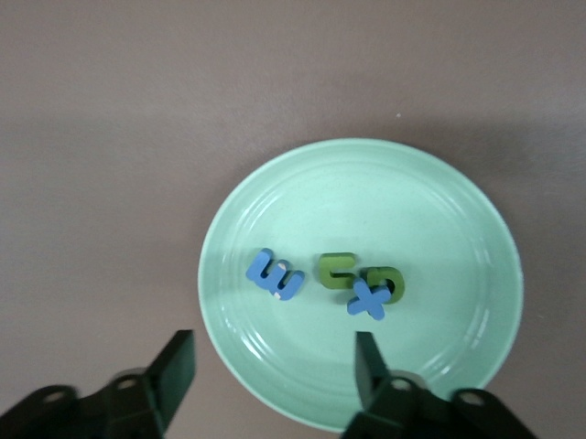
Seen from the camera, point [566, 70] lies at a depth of 19.8 cm.
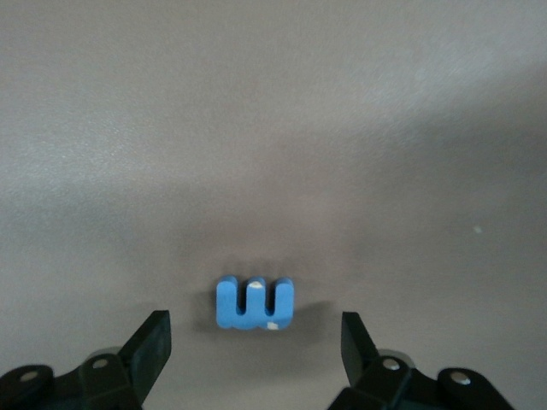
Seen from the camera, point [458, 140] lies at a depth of 15.2 cm.
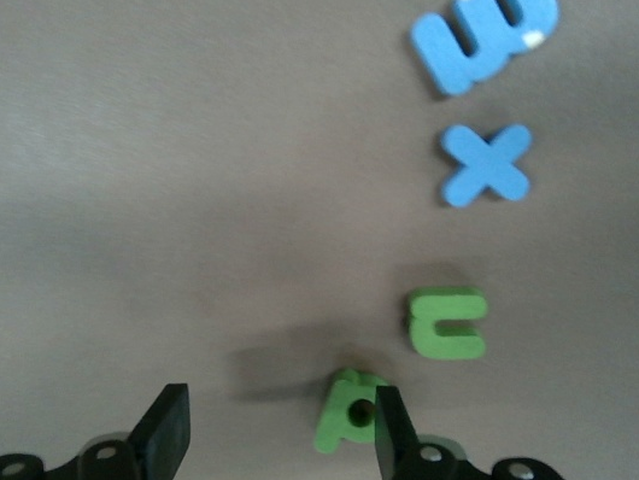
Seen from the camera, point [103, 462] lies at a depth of 10.7 cm.
